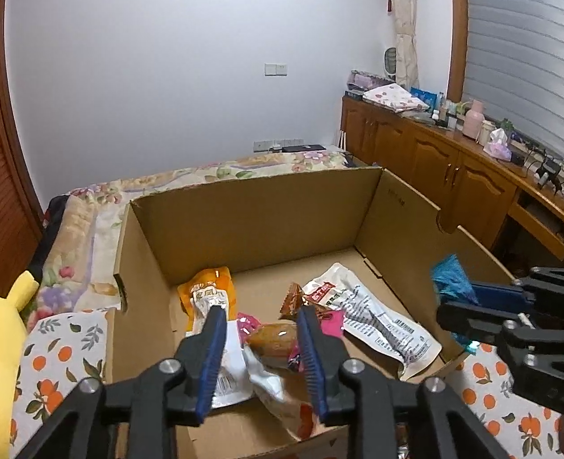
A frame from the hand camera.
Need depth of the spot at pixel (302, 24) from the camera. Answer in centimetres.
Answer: 161.1 centimetres.
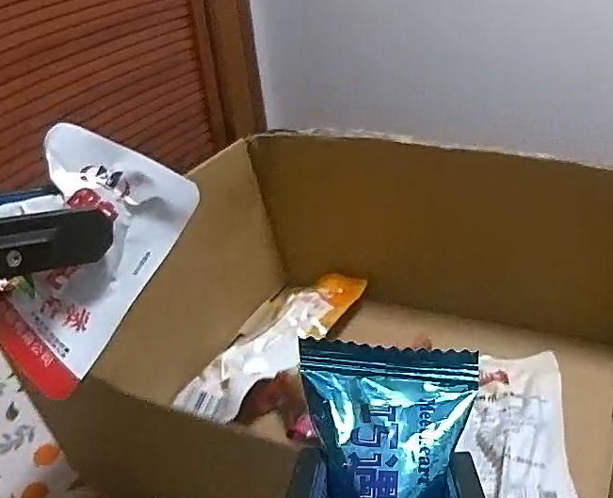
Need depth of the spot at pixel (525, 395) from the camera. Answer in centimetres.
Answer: 30.8 centimetres.
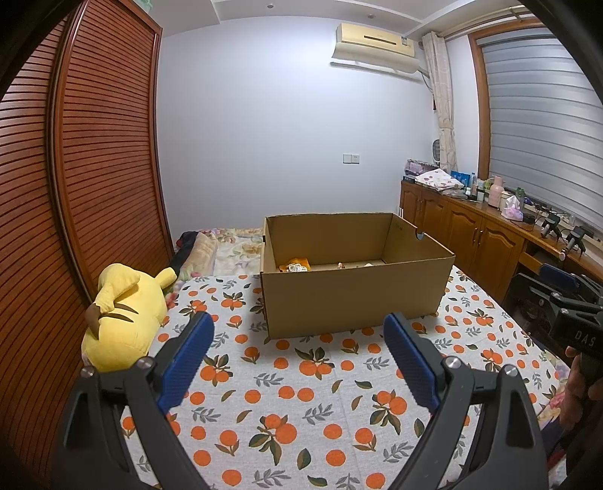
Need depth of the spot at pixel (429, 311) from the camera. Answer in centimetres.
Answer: 36.6 centimetres.
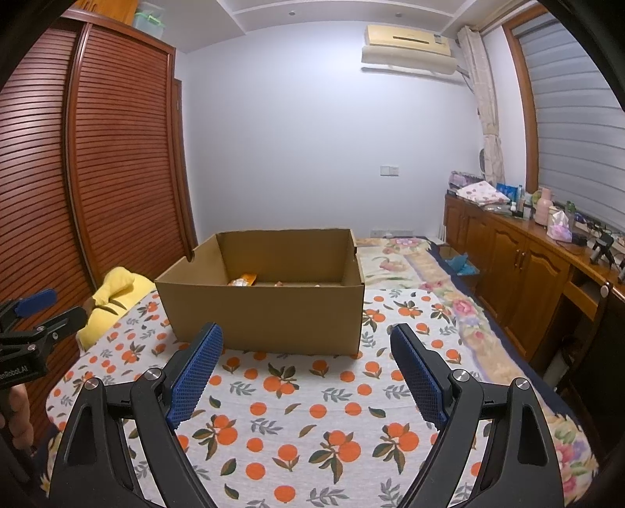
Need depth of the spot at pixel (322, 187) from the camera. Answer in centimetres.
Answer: 213.7 centimetres.
